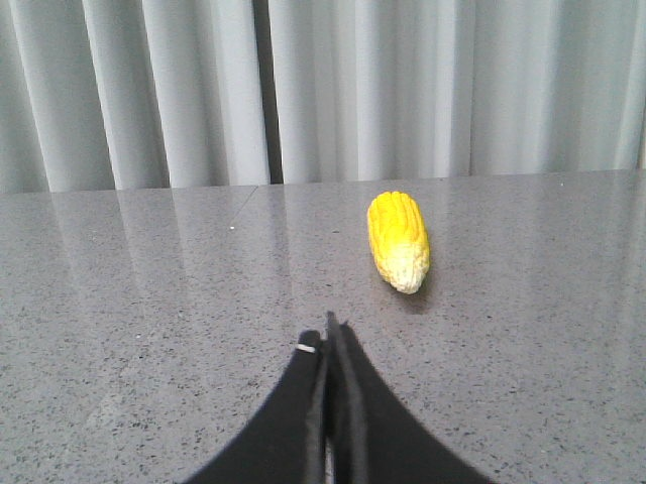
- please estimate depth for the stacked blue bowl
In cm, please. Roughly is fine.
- stacked blue bowl not found
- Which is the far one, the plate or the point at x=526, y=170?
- plate not visible
- depth from camera for the corn
In cm, please. Roughly is fine.
- roughly 38 cm
